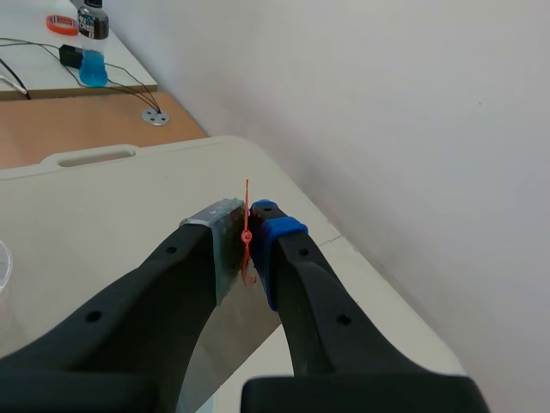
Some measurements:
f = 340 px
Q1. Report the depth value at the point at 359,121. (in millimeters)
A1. 605 millimeters, roughly.

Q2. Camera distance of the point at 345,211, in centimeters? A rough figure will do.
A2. Roughly 69 centimeters from the viewpoint.

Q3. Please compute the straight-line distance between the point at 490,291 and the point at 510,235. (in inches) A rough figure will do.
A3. Just about 4 inches.

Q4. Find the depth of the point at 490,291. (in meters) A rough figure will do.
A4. I'd estimate 0.53 meters.

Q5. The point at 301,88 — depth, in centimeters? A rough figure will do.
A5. Looks like 67 centimeters.

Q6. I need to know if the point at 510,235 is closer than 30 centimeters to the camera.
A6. No.

